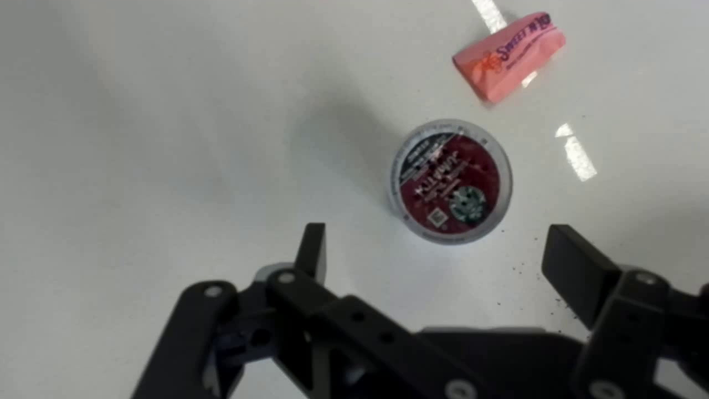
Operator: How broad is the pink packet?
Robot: approx. 0.028 meters
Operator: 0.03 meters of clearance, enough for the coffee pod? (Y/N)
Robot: N
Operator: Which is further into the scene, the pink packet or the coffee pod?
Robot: the pink packet
